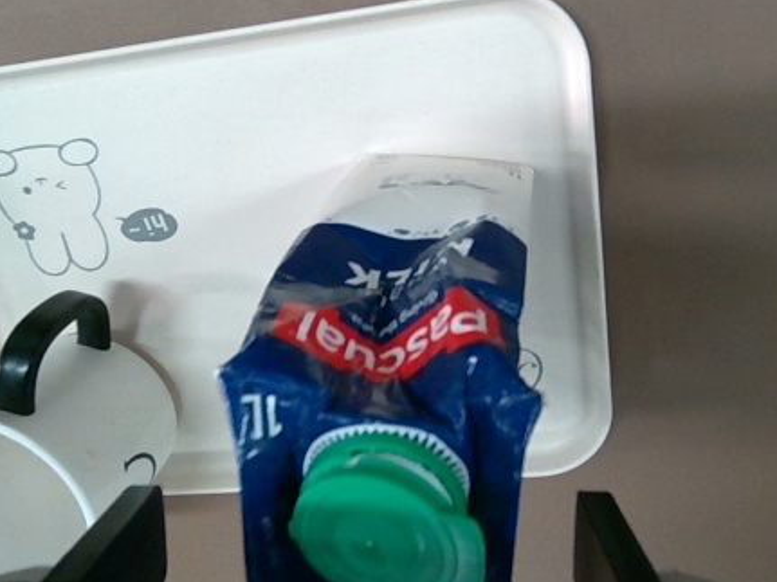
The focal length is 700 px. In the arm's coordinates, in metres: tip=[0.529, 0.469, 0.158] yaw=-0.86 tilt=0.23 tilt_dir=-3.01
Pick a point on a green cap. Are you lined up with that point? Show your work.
Green cap: at (384, 528)
Going straight down, the gripper lands at: (376, 508)
Error right in the picture ≈ 0.009 m
Error up in the picture ≈ 0.026 m, after correcting for the viewing angle (in raw pixels, the point is below the landing spot)
Picture right, in the arm's axes = (cos(yaw), sin(yaw)) = (cos(-0.86), sin(-0.86)) = (0.652, -0.758)
Picture up, in the arm's axes = (-sin(yaw), cos(yaw)) = (0.758, 0.652)
Move = error right × picture right + error up × picture up = 0.009 × (0.652, -0.758) + 0.026 × (0.758, 0.652) = (0.026, 0.010) m
New position = tip + move = (0.529, 0.469) + (0.026, 0.010) = (0.555, 0.479) m
Distance to move = √(0.026² + 0.010²) = 0.028 m
Lined up (within 0.02 m)? 0.028 ≥ 0.02, so no
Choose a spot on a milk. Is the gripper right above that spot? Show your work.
Milk: at (384, 343)
Going straight down, the gripper lands at: (376, 508)
Error right in the picture ≈ 0.003 m
Error up in the picture ≈ 0.042 m
Picture right, in the arm's axes = (cos(yaw), sin(yaw)) = (cos(-0.86), sin(-0.86)) = (0.652, -0.758)
Picture up, in the arm's axes = (-sin(yaw), cos(yaw)) = (0.758, 0.652)
Move = error right × picture right + error up × picture up = 0.003 × (0.652, -0.758) + 0.042 × (0.758, 0.652) = (0.034, 0.025) m
New position = tip + move = (0.529, 0.469) + (0.034, 0.025) = (0.563, 0.494) m
Distance to move = √(0.034² + 0.025²) = 0.042 m
Lined up (within 0.02 m)? 0.042 ≥ 0.02, so no
